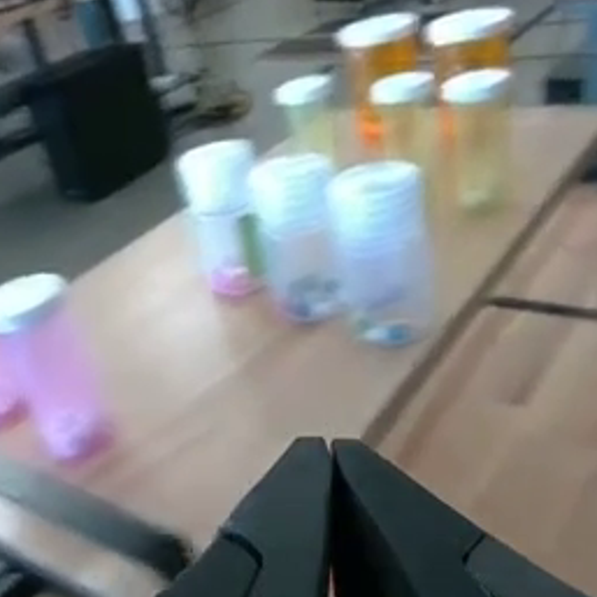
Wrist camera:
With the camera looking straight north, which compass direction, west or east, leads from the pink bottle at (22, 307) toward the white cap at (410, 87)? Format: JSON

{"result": "east"}

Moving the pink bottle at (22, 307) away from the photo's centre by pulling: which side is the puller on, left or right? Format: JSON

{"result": "left"}

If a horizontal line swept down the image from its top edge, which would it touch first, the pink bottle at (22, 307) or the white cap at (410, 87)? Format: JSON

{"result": "the white cap"}

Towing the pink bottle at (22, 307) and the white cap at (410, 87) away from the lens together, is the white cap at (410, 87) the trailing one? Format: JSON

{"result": "no"}

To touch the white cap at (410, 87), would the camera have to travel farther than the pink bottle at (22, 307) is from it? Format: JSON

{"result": "yes"}

